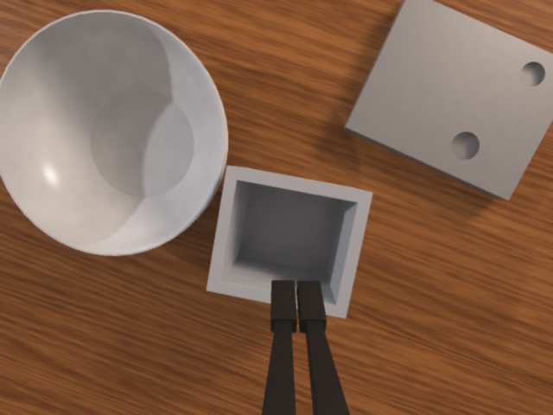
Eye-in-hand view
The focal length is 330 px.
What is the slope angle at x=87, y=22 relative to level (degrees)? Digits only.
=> 84
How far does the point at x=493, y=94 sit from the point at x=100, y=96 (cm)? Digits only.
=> 35.3
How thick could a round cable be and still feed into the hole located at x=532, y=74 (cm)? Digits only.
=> 2.0
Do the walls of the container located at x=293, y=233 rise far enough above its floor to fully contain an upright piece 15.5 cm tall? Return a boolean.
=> False
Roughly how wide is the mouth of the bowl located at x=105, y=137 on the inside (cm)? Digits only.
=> 18.6
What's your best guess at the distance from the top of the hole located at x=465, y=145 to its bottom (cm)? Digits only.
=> 0.6
